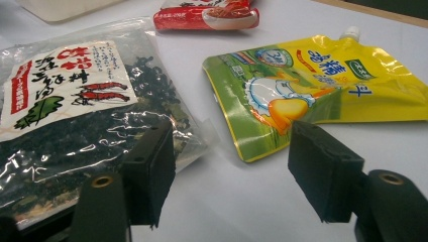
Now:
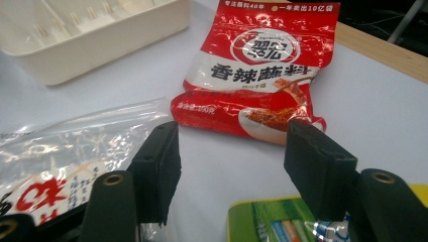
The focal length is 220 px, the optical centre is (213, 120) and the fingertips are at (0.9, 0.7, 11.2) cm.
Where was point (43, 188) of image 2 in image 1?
[73, 50]
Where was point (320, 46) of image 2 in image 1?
out of view
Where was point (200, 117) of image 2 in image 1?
[175, 21]
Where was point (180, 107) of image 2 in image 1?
[160, 16]
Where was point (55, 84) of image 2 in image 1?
[57, 20]
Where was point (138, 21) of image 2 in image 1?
out of view
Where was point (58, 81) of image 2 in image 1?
[59, 17]
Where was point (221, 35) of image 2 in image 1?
out of view
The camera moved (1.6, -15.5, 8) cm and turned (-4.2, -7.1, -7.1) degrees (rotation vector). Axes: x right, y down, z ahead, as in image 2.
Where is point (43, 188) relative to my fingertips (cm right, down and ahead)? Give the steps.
Match in image 1: (73, 50)
Lens distortion: small
With the camera's turn undone = (73, 50) rotated by (4.2, 7.1, 7.1) degrees = (115, 22)
Disparity in y = 22 - 188 = -166 px
Pixels from centre = 22 - 120 = -98 px
Depth = (focal length * move down - pixels from centre * move ahead) / disparity = (220 * (-15.5) - (-98) * 8) / (-166) = (-3410 - (-784)) / (-166) = -2626 / (-166) = 15.8 cm
Right of the camera = (x - centre x) * depth / focal length = (43 - 213) * 15.8 / 220 = -12.2 cm
Down from the camera = (y - centre y) * depth / focal length = (188 - 120) * 15.8 / 220 = 4.9 cm
Offset = (right, down, depth) - fingertips = (-12.2, 4.9, 15.8) - (0.9, 0.7, 11.2) = (-13.1, 4.2, 4.6) cm
Between the fingers? no
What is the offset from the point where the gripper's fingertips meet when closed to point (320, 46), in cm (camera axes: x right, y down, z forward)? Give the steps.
Match in image 1: out of view, so can't triangulate
Depth ~ 25.2 cm
Right of the camera = (x - centre x) * depth / focal length = (320 - 213) * 25.2 / 220 = 12.3 cm
Down from the camera = (y - centre y) * depth / focal length = (46 - 120) * 25.2 / 220 = -8.5 cm
Offset = (right, down, depth) - fingertips = (12.3, -8.5, 25.2) - (0.9, 0.7, 11.2) = (11.4, -9.2, 14.0) cm
Between the fingers? no
